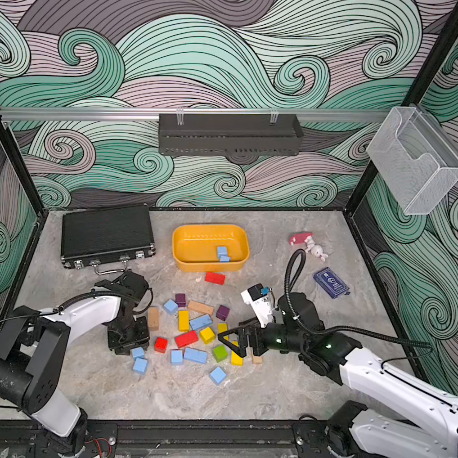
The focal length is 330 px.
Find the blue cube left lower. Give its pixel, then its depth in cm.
(140, 365), 84.0 cm
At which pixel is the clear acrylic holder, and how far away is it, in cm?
(414, 159), 80.2 cm
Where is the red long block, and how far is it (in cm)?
(190, 337), 91.1 cm
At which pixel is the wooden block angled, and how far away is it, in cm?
(192, 305), 97.6 cm
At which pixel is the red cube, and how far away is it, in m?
(160, 344), 0.883 m
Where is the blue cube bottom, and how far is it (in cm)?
(217, 376), 82.4 cm
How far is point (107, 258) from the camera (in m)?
1.036
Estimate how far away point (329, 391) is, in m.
0.825
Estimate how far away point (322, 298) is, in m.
0.994
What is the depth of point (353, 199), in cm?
122.5
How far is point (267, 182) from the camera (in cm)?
119.8
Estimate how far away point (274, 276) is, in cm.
106.1
